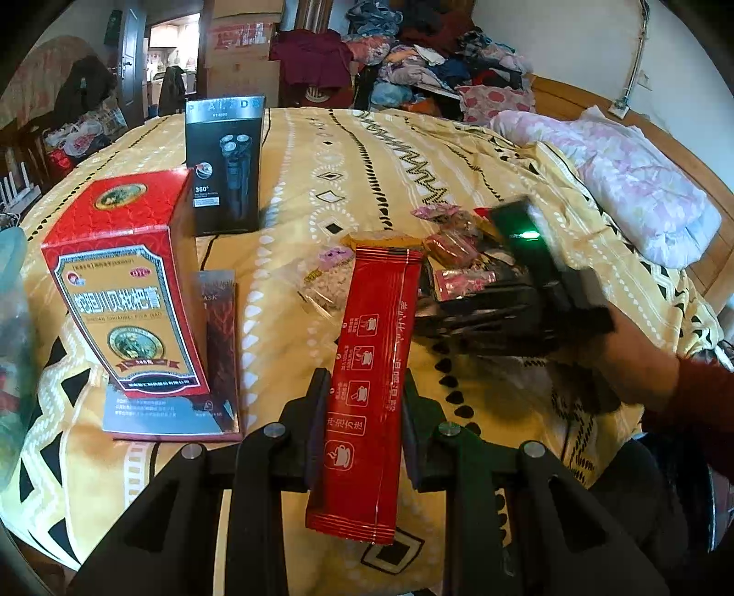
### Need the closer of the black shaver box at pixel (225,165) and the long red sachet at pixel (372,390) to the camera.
long red sachet

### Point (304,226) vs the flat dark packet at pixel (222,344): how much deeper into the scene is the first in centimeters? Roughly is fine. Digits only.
15

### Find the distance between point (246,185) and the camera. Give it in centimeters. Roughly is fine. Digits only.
31

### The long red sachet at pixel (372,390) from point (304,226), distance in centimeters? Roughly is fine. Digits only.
31

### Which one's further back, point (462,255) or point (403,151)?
point (403,151)

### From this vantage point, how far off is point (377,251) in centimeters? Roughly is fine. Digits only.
14

